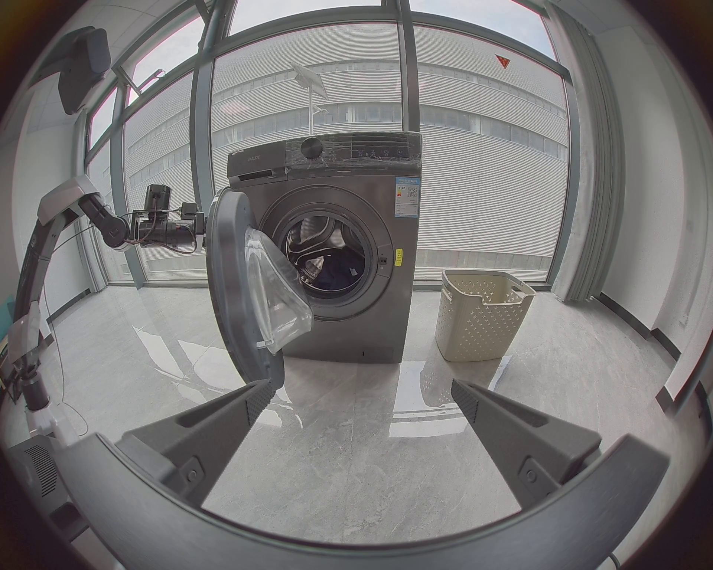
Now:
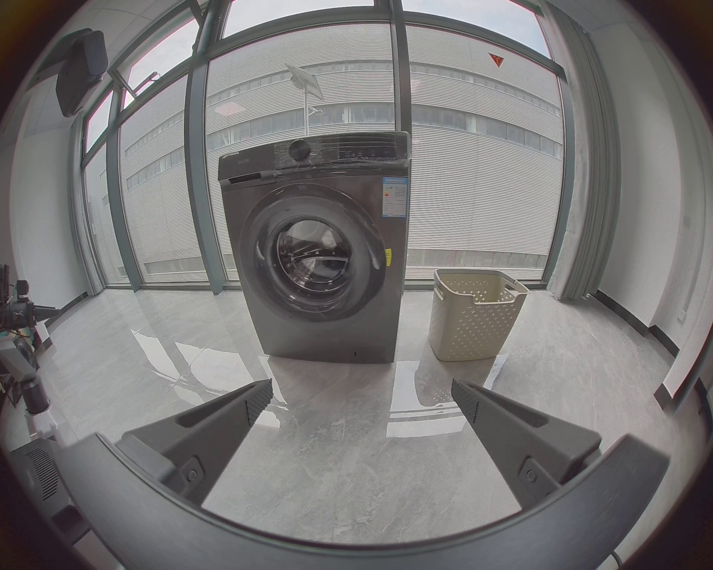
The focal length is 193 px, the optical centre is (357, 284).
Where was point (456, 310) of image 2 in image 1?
[465, 310]
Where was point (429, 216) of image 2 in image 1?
[431, 216]
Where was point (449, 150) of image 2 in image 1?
[457, 151]
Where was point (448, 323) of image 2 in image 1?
[456, 324]
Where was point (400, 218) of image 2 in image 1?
[411, 218]
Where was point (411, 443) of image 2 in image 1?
[419, 443]
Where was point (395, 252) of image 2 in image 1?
[406, 253]
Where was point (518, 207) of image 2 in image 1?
[524, 209]
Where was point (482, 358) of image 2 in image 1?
[488, 359]
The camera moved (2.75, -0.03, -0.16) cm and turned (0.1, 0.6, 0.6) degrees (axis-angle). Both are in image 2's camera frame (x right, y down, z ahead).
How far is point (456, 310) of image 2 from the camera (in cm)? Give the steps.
Same point in image 1: (465, 310)
Lens distortion: too large to triangulate
Depth by eye ~ 65.7 cm
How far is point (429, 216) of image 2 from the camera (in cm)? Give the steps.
Same point in image 1: (431, 216)
Lens distortion: small
With the camera's turn undone = (431, 216) rotated by (-0.1, -0.6, -0.6) degrees = (428, 216)
Disparity in x = 428 - 429 = -1 px, too small to triangulate
Depth by eye ~ 120.9 cm
